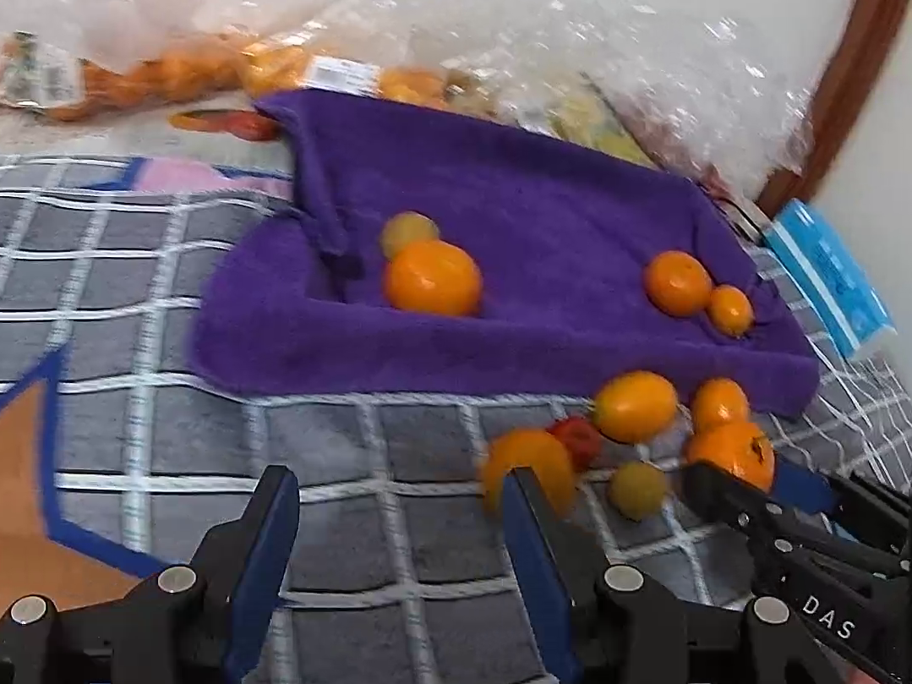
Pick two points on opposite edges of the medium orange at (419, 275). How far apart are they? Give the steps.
Actual span ≈ 4.1 cm
Edges: (384, 271), (481, 282)
Span in the image = √((481 - 384)² + (282 - 271)²) = 98 px
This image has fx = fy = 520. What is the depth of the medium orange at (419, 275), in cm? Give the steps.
Depth = focal length × actual span / span in the image = 520 × 4.1 / 98 = 21.8 cm
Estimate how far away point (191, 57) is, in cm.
32.7
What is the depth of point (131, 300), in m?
0.194
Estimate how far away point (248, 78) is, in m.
0.349
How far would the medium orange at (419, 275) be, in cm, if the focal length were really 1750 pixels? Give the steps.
Depth = focal length × actual span / span in the image = 1750 × 4.1 / 98 = 73.2 cm
